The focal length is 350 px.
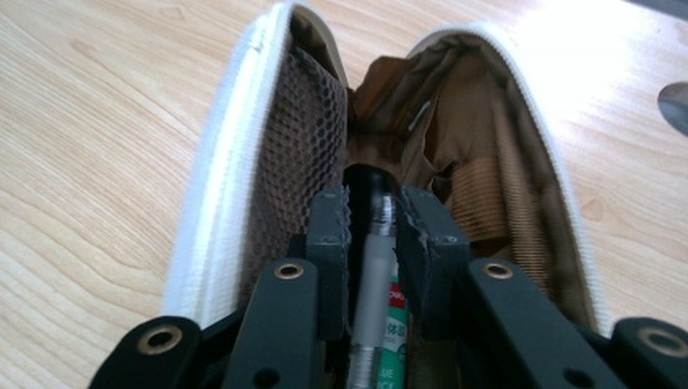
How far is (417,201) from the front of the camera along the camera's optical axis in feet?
0.296

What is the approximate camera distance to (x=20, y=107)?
22.0 cm

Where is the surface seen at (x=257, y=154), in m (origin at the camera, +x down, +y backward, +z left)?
(-0.009, -0.084, 0.020)

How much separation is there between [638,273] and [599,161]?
2.64 inches

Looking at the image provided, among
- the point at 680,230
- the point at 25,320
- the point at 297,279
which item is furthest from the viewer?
the point at 680,230

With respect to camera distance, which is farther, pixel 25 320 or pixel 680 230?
pixel 680 230

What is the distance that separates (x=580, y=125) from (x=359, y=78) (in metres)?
0.143

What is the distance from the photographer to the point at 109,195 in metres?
0.197

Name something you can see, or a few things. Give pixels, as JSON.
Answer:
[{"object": "green label", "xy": [393, 346]}]

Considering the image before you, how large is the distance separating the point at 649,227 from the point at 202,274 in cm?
23.4

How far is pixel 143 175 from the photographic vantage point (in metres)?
0.202

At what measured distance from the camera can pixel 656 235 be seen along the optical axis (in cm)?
19.2

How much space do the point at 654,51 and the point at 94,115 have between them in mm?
380

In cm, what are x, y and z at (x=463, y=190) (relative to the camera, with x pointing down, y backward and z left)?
(-0.1, -11.1, -3.8)

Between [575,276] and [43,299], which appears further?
[43,299]

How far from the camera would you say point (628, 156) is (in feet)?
0.698

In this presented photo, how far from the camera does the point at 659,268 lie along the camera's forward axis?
0.185 metres

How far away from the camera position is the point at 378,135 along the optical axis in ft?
0.657
